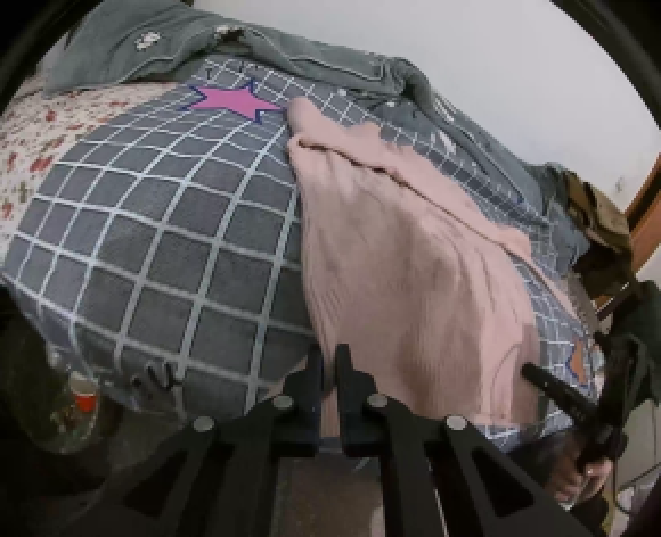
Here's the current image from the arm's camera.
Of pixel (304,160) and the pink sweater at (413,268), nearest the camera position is the pink sweater at (413,268).
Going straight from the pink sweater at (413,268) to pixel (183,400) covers 7 in.
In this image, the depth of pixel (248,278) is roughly 6 in.
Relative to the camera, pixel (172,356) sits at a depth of 5 in.
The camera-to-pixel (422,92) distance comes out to 17 in.
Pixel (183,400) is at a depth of 5 in.
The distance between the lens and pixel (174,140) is 7 in.
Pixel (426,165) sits 17 in from the camera.
